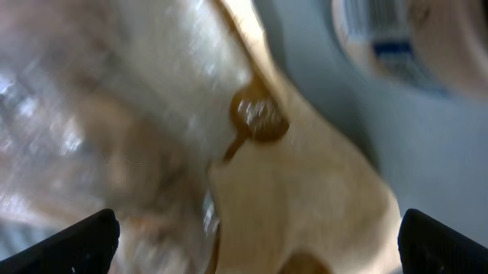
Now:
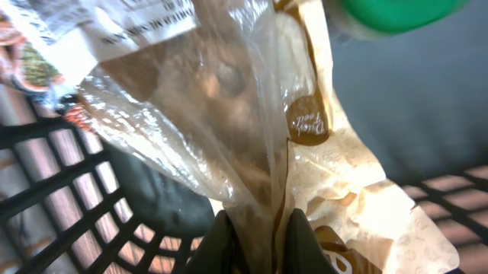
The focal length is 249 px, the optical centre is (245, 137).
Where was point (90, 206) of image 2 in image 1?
out of view
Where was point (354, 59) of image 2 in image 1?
[421, 111]
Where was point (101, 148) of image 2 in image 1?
out of view
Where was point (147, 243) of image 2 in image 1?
out of view
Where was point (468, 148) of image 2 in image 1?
out of view
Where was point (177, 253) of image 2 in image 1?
out of view
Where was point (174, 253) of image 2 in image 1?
out of view
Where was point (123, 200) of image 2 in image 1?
out of view
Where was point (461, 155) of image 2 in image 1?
out of view
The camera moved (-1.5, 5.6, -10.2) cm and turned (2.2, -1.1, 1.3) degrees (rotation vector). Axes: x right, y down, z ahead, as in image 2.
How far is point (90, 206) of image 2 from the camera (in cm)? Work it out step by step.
Match in image 1: out of view, so can't triangulate
Depth by eye ≈ 17.9 cm
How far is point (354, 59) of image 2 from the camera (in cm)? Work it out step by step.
Match in image 1: (421, 111)
Lens distortion: small
Corrected for the turn = (421, 111) rotated by (-2.2, 1.1, -1.3) degrees = (427, 116)
Disparity in x = 427 − 354 = 73 px
Pixels from centre = 427 − 245 = 182 px
Depth = (focal length × move right − pixels from centre × move ahead) / disparity = (249 × (-1.5) − 182 × (-10.2)) / 73 = (-373.5 − (-1856.4)) / 73 = 1482.9 / 73 = 20.3 cm
